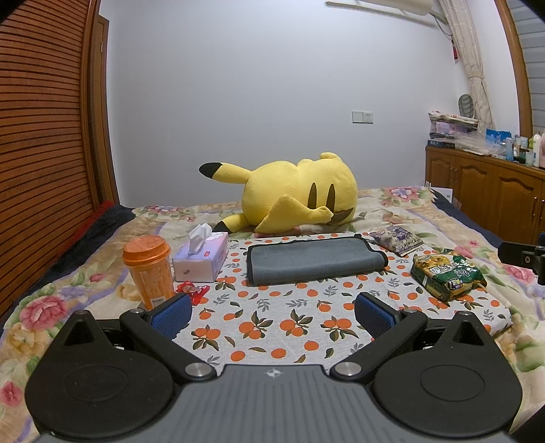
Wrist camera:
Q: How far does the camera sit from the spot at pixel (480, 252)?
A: 0.589 m.
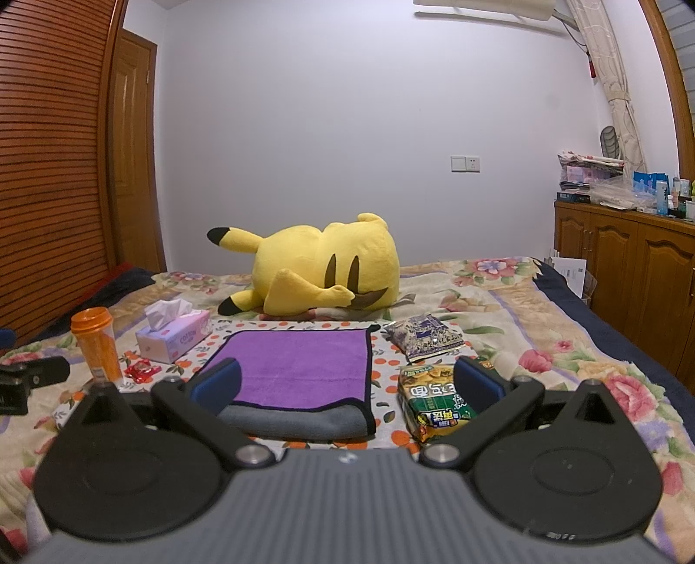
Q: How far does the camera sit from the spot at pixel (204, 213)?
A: 1.942 m.
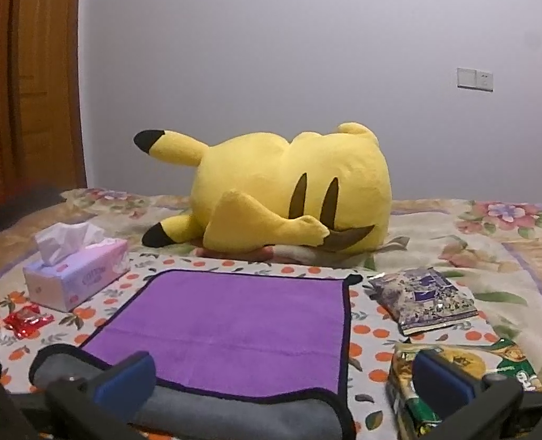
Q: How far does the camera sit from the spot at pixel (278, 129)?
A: 1.798 m.
